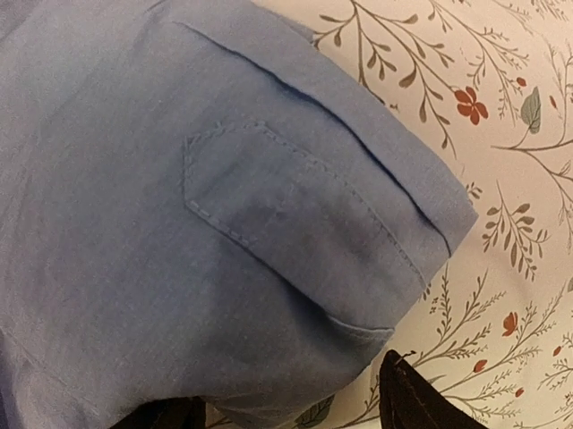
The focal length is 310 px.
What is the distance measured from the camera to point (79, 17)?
0.088 metres

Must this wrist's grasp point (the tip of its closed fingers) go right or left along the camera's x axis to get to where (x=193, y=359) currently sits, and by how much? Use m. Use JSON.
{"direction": "left", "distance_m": 0.030}

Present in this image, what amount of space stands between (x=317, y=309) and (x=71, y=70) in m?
0.124

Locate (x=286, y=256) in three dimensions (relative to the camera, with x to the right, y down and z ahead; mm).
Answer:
(0, 13, 90)

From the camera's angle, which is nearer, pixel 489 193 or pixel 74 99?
pixel 74 99

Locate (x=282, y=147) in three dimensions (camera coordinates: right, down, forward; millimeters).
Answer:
(-2, -20, 92)

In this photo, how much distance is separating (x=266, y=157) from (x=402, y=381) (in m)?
0.077

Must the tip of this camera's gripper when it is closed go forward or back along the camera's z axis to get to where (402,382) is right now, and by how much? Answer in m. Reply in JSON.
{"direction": "back", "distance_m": 0.021}

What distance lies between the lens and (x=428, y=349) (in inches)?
4.18

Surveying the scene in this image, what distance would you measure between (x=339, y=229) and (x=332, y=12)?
89mm

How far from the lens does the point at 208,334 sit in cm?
8.4

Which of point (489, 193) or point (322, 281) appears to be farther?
point (489, 193)

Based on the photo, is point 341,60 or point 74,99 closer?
point 74,99

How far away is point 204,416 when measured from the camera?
87mm

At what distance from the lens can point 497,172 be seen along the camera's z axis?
0.114 meters

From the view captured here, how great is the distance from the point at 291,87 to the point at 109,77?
0.065 metres

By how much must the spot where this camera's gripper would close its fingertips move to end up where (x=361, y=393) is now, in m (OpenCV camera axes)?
(0.027, 0.018, 0.008)

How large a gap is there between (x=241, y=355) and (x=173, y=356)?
0.021 meters

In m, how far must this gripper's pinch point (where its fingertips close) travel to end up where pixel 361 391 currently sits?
0.033

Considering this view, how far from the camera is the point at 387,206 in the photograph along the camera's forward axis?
0.096 metres

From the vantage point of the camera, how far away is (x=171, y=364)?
8.0 cm

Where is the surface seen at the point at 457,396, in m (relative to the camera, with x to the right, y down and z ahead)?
(0.078, 0.085, 0.108)

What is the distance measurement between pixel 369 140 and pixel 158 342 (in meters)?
0.093

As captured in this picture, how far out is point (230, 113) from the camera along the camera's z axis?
92 millimetres

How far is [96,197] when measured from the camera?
0.279ft
